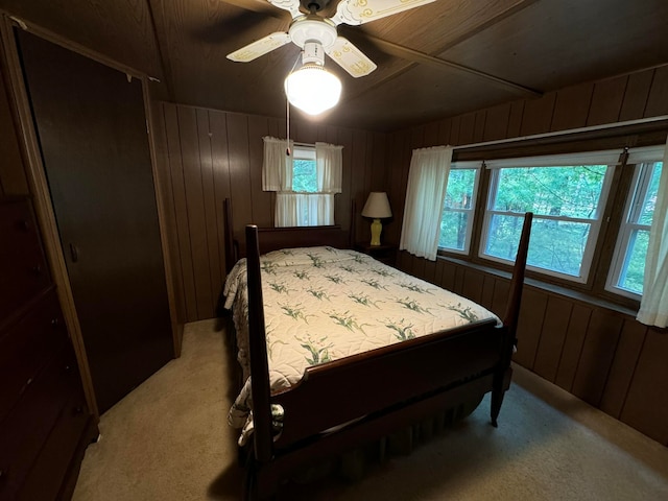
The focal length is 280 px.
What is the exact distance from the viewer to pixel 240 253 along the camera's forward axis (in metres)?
3.04

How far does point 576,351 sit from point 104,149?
3.44 meters

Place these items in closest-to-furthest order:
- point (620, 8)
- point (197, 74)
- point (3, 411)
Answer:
1. point (3, 411)
2. point (620, 8)
3. point (197, 74)

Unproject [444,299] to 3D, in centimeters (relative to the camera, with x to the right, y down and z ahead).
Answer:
(77, 34, 195)

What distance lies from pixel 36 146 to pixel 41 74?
0.35m

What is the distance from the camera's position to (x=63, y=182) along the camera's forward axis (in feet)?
4.82

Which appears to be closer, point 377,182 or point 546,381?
point 546,381

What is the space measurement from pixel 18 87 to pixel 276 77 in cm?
132

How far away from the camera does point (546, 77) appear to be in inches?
72.7

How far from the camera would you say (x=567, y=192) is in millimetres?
2203

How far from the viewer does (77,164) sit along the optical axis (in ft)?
5.03

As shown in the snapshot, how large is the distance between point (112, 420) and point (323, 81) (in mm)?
2302

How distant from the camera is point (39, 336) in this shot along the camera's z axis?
1.17 meters

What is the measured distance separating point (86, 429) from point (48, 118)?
164 centimetres

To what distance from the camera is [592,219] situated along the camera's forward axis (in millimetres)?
2047

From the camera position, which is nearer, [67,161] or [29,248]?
[29,248]

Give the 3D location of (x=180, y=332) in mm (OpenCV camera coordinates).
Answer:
(-1489, 792, 2682)

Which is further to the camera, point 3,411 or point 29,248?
point 29,248

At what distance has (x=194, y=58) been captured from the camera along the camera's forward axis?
1679 millimetres

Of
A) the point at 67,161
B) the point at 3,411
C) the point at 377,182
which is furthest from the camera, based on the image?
the point at 377,182

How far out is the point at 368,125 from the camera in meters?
3.31

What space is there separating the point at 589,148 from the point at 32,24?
3.34m

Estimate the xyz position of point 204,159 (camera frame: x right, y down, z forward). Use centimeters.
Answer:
(-132, -92, 281)
